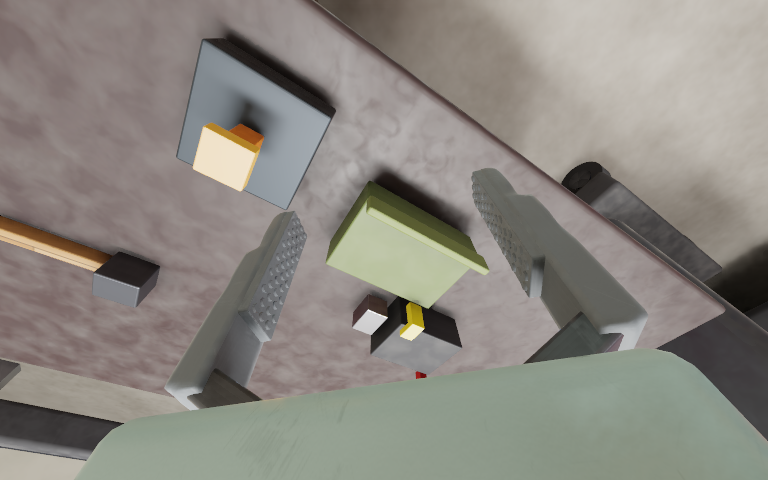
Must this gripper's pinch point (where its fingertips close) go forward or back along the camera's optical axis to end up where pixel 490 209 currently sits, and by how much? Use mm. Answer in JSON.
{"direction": "back", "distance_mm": 30}

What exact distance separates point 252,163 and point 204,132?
42mm

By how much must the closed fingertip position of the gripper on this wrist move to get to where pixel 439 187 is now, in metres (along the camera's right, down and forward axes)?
(0.076, -0.056, 0.261)

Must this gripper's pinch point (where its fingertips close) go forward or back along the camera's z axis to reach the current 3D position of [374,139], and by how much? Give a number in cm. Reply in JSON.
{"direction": "forward", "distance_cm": 22.2}

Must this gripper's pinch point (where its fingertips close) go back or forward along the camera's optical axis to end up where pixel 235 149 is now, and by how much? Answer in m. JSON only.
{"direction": "forward", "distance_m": 0.114}

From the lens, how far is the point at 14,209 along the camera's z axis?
0.403m

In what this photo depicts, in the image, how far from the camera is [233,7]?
28.1 cm

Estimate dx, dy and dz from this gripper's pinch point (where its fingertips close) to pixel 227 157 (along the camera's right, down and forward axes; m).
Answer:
(-0.137, -0.056, 0.118)

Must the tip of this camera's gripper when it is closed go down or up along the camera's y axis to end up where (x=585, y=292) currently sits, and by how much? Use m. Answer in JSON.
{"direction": "down", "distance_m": 0.027}

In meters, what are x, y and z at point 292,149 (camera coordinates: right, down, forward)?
(-0.100, -0.099, 0.317)

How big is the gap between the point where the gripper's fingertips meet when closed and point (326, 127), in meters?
0.208

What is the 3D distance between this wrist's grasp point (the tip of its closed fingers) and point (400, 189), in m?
0.268

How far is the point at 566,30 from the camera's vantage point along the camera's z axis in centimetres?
103.1

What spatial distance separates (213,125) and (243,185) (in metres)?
0.054

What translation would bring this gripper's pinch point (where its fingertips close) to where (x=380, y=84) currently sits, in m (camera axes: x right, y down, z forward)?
(-0.004, -0.158, 0.188)

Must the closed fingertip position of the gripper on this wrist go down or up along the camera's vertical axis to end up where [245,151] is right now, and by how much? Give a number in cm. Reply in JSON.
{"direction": "up", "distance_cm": 6.1}

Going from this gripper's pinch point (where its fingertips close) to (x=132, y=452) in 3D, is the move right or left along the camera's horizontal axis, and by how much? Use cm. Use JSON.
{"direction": "left", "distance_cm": 3.6}

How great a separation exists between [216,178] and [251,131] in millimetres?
65

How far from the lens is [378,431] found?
1.43 inches

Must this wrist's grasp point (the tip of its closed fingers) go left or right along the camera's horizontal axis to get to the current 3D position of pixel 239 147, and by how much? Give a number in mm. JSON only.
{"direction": "left", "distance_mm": 124}
